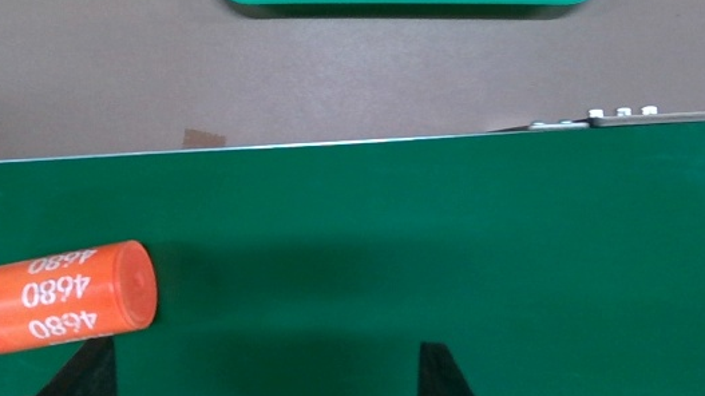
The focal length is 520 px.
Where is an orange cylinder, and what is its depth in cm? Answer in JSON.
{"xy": [62, 294], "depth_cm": 24.6}
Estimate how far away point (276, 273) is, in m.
0.283
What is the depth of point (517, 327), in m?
0.277
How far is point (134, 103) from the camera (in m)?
0.356
